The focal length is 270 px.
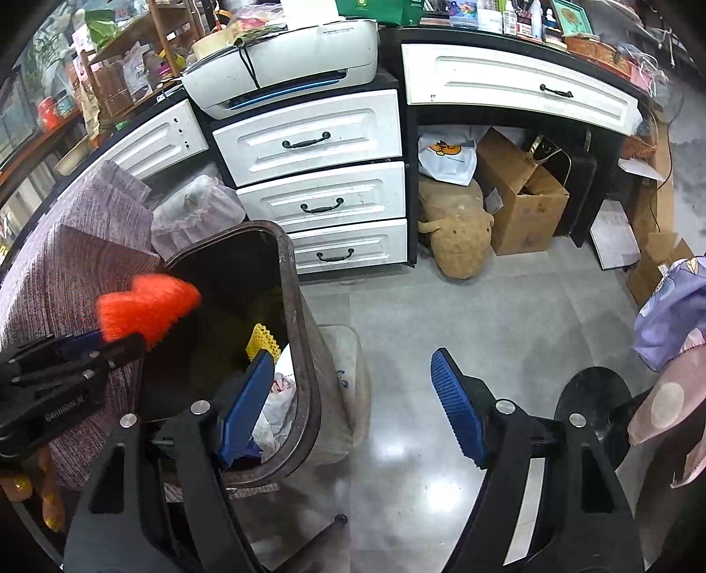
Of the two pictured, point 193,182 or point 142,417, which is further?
point 193,182

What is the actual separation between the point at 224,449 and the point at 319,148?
627mm

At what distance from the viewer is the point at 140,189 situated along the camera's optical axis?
31.9 centimetres

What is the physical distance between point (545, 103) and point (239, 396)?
786 mm

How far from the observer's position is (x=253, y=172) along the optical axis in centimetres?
60.5

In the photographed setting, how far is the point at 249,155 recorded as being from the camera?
566mm

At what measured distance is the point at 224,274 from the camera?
366mm

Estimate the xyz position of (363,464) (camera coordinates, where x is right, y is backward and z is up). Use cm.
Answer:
(2.3, -58.1, -45.3)

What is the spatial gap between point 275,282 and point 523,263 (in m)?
0.889

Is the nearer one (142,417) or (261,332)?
(142,417)

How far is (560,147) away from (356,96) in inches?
30.18

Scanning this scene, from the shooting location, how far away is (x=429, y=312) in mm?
818

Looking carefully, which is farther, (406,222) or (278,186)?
(406,222)

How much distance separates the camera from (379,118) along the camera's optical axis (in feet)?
1.681

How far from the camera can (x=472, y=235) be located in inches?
28.69

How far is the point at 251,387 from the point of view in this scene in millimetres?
92

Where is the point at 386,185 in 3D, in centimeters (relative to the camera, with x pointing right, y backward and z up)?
(7.9, -64.0, 24.9)
